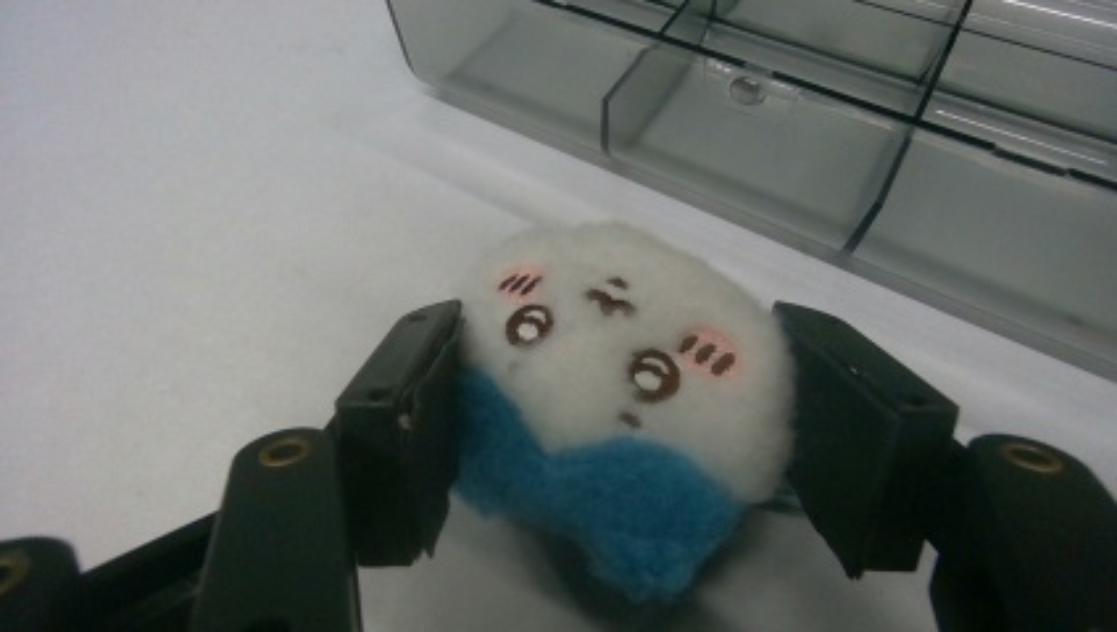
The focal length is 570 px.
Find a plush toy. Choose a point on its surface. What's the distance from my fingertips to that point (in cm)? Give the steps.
Where the fingertips would meet: pixel (603, 349), depth ~ 11.2 cm
Plush toy: pixel (625, 383), depth ~ 7.3 cm
Ahead = object depth - fingertip depth = 7.3 - 11.2 = -3.9 cm
Right of the fingertips ~ 0.0 cm
Down from the fingertips ~ 0.2 cm
Total distance = sqrt(ahead**2 + right**2 + down**2) = sqrt((-3.9)**2 + 0.0**2 + 0.2**2) = 3.9 cm
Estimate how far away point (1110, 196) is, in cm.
8.3
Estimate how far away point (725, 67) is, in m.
0.101
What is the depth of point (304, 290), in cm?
13.4
